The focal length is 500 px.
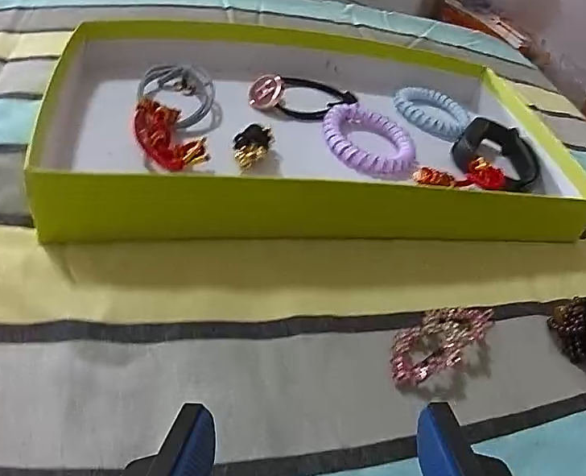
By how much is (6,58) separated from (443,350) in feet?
1.011

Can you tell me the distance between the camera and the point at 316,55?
0.306m

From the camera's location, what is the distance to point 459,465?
0.283 ft

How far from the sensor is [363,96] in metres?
0.310

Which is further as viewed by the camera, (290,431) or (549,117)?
(549,117)

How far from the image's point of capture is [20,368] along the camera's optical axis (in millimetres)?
137

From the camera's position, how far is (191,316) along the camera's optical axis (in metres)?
0.167

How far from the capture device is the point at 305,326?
176 millimetres

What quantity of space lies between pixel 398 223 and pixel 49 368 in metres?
0.149

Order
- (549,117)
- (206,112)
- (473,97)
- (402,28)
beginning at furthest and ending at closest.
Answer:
(402,28)
(549,117)
(473,97)
(206,112)

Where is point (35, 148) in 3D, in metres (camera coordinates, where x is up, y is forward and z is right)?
(0.036, 0.169, -0.098)

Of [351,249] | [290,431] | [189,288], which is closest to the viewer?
[290,431]

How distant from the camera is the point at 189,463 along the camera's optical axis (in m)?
0.094

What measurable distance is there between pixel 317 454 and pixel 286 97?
210 millimetres

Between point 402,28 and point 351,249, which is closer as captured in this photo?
point 351,249

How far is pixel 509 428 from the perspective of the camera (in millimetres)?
160

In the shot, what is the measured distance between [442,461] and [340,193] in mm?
115

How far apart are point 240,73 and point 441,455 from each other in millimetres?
259

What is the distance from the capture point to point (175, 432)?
4.01 inches

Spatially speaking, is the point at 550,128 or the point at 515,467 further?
the point at 550,128

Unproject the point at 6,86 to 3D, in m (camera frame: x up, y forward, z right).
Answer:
(0.092, 0.246, -0.168)

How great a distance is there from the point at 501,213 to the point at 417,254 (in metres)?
0.047

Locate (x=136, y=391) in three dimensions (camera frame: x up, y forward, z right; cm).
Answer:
(-4.7, 14.3, -4.9)
